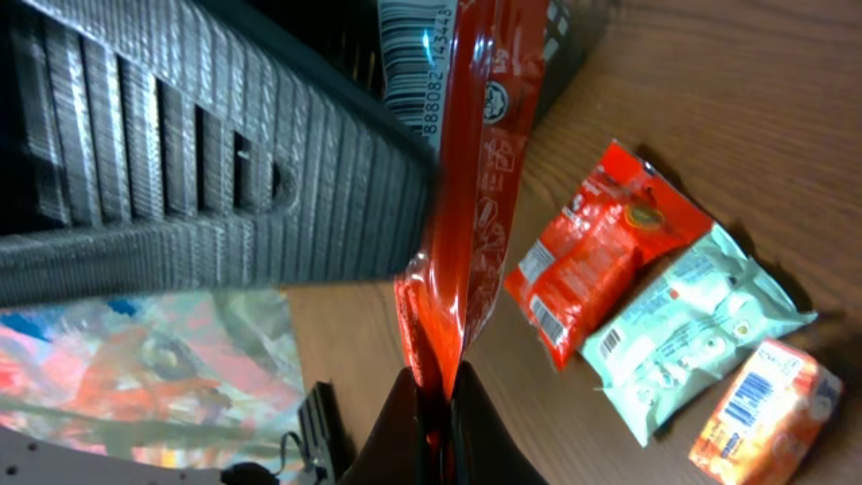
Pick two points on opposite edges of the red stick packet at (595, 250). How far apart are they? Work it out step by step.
True size ≈ 15.2 cm
Endpoints: (528, 318), (665, 181)
Apparent size = sqrt((665 - 528)^2 + (318 - 181)^2) = 194 px
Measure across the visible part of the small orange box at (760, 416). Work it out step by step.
True size ≈ 4.5 cm
Endpoints: (728, 395), (808, 447)
Apparent size = sqrt((808 - 728)^2 + (447 - 395)^2) = 95 px
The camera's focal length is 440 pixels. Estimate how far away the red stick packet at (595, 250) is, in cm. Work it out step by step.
Depth = focal length * true size / apparent size = 440 * 15.2 / 194 = 34.5 cm
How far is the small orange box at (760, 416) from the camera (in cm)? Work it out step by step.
Depth = focal length * true size / apparent size = 440 * 4.5 / 95 = 20.8 cm
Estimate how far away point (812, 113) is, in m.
0.287
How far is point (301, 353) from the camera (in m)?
0.756
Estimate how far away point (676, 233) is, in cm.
30.5
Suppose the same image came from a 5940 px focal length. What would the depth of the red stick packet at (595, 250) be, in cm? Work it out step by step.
Depth = focal length * true size / apparent size = 5940 * 15.2 / 194 = 465.4 cm
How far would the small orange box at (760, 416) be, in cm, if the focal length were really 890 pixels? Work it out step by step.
Depth = focal length * true size / apparent size = 890 * 4.5 / 95 = 42.2 cm
